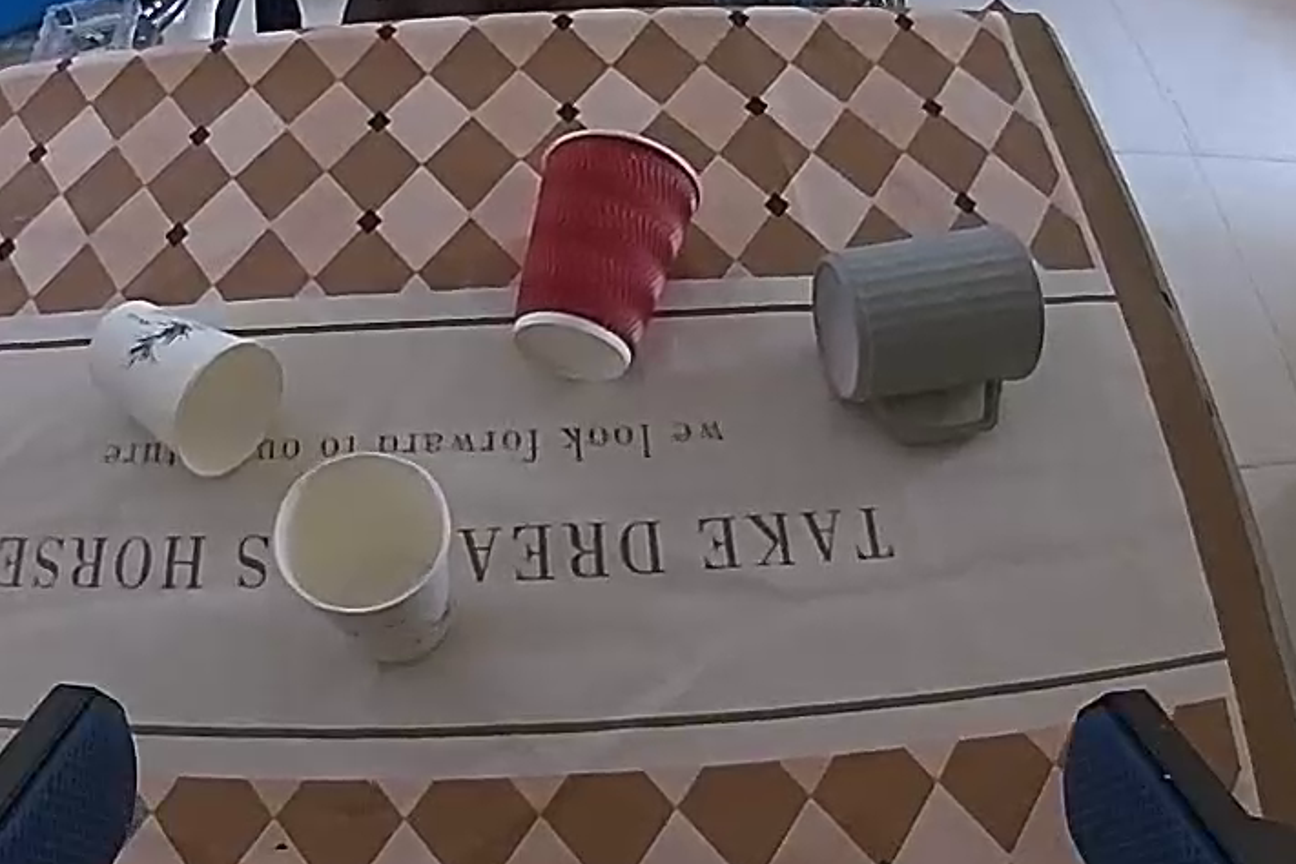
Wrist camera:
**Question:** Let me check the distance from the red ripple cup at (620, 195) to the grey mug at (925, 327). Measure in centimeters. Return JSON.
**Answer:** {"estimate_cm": 17.2}

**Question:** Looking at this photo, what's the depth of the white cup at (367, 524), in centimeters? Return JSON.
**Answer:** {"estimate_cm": 48.8}

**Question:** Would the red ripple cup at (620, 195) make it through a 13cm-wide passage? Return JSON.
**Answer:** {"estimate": true}

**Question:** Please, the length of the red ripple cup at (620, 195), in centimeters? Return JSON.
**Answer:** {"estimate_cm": 13.4}

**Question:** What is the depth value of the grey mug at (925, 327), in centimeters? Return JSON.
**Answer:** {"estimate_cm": 55.0}

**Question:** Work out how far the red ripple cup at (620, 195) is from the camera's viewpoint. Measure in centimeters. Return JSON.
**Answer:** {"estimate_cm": 58.7}

